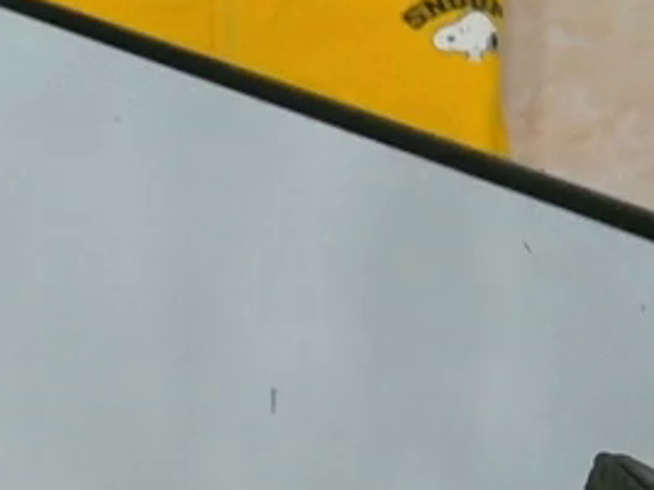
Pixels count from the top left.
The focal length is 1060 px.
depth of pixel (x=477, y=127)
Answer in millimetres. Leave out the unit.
478

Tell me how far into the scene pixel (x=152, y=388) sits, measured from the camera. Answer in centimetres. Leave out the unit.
31.0

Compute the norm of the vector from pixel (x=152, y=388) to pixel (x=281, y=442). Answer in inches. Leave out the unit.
1.8

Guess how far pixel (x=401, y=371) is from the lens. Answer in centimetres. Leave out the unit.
26.9

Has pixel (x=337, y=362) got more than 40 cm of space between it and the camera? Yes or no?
no

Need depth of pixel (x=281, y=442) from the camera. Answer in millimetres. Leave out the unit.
293

